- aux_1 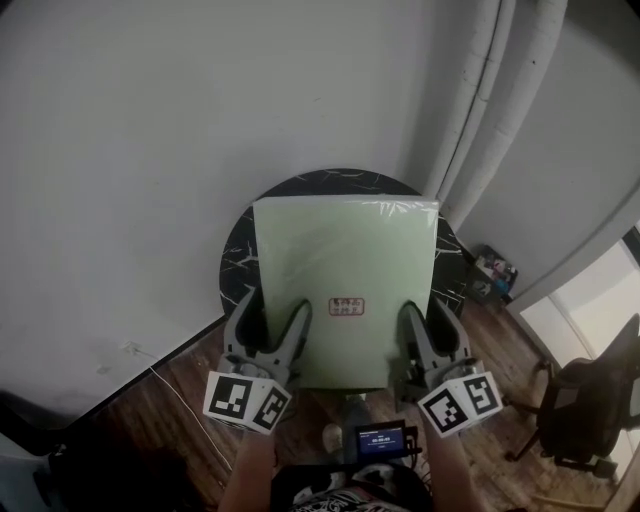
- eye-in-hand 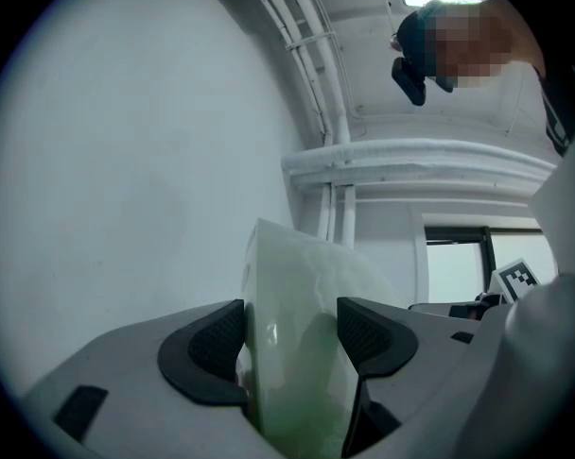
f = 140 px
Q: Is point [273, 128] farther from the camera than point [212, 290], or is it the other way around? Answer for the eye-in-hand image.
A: point [273, 128]
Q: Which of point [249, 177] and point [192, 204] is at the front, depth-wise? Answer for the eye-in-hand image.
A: point [192, 204]
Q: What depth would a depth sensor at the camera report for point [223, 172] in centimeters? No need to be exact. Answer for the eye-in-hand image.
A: 61
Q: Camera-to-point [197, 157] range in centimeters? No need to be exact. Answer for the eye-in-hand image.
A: 49
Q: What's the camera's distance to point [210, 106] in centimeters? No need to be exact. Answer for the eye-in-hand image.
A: 49
